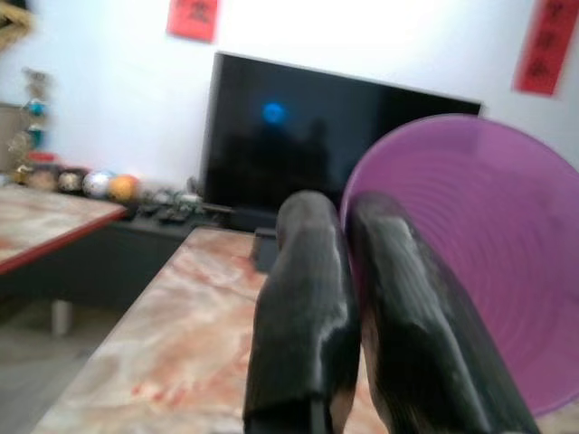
Input: Which is nearer to us in this shot, the surface at [455, 284] or the surface at [14, 246]?
Output: surface at [455, 284]
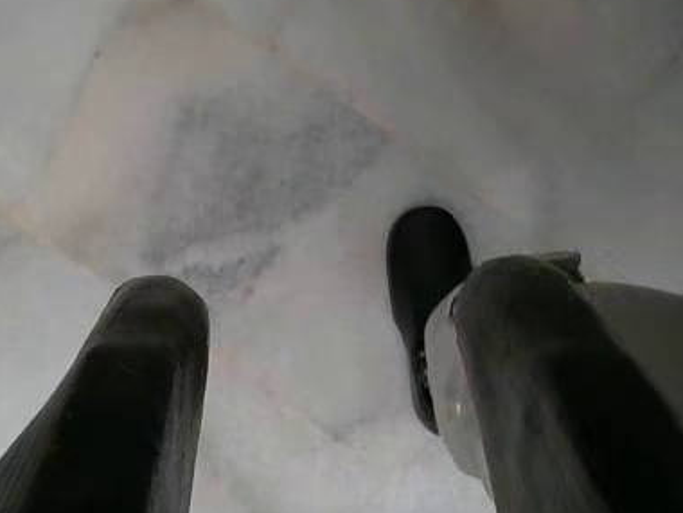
Input: Which is nearer to us in this shot, the surface at [79, 78] or the surface at [117, 321]?
Output: surface at [117, 321]
